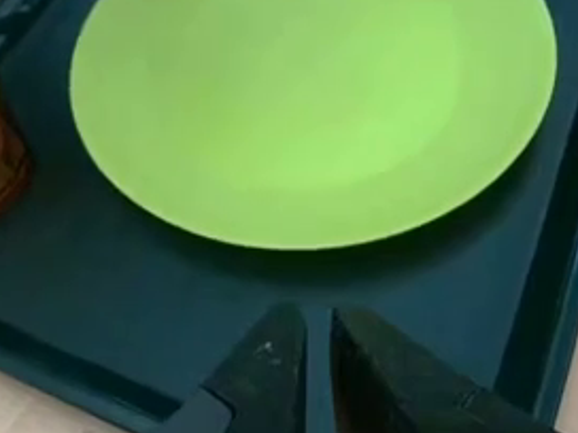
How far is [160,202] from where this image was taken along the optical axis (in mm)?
318

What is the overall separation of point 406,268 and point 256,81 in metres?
0.13

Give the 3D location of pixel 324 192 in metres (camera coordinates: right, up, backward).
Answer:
(0.016, 0.011, -0.322)

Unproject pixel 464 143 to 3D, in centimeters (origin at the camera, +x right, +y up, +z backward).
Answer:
(8.1, 3.4, -32.6)

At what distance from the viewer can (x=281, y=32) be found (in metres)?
0.38

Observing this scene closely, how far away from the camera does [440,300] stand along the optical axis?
297mm

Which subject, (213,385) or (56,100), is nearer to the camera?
(213,385)

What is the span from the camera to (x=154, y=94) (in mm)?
361

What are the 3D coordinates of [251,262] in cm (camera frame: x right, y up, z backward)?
(-1.8, -2.1, -31.6)

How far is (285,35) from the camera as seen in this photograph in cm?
38.1

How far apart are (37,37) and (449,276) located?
0.28 m

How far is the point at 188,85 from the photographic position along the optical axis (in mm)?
366

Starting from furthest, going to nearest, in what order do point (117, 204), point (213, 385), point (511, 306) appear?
point (117, 204)
point (511, 306)
point (213, 385)

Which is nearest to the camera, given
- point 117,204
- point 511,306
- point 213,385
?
point 213,385

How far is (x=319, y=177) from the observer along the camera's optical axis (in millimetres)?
328

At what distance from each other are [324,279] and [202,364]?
6.5 centimetres

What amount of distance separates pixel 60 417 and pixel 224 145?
0.487ft

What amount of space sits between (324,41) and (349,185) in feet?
0.32

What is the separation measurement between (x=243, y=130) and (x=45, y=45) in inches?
5.86

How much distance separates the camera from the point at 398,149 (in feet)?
1.09

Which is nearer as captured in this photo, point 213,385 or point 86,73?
point 213,385

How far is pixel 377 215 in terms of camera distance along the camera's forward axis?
30.7 cm
